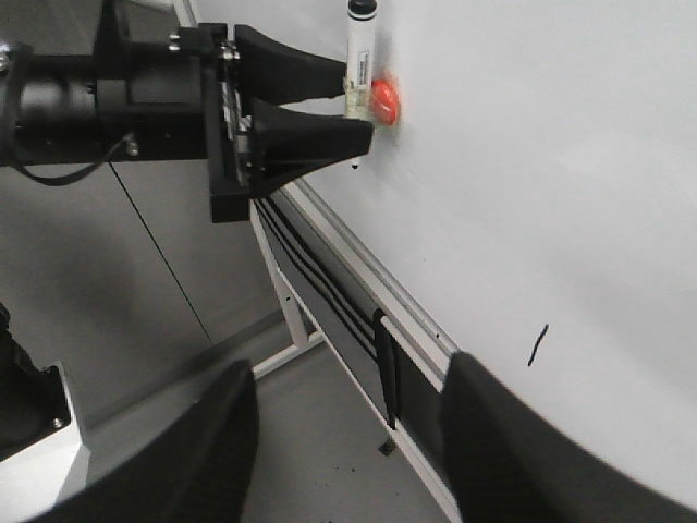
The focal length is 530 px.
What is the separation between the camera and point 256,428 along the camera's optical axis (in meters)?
0.107

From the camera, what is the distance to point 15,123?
0.252 meters

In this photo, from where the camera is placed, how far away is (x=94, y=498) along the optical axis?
66 mm

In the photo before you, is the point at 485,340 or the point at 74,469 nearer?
the point at 485,340

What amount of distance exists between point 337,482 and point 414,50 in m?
1.115

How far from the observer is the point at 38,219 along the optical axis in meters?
0.897

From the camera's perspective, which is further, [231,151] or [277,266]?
[277,266]

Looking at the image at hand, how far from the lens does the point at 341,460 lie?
48.95 inches

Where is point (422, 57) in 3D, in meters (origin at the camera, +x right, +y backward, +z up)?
(0.038, -0.295, 0.106)

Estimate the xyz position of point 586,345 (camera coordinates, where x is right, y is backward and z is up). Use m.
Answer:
(0.122, -0.280, -0.050)

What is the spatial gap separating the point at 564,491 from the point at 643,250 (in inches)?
7.21

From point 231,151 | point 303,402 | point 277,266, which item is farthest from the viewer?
point 303,402

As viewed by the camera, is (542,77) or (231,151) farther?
(231,151)

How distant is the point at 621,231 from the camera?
226 millimetres

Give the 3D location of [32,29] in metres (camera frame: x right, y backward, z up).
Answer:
(-0.454, -0.760, 0.311)

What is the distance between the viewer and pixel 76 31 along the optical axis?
0.792 m

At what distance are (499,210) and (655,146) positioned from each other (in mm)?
103

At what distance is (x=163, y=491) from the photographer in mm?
67

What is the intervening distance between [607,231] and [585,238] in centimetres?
1.4

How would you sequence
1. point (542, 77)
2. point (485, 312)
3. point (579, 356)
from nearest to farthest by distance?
point (542, 77)
point (579, 356)
point (485, 312)

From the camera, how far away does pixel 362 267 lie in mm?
567

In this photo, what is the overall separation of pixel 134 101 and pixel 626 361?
10.54 inches

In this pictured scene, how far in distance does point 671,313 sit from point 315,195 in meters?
0.411
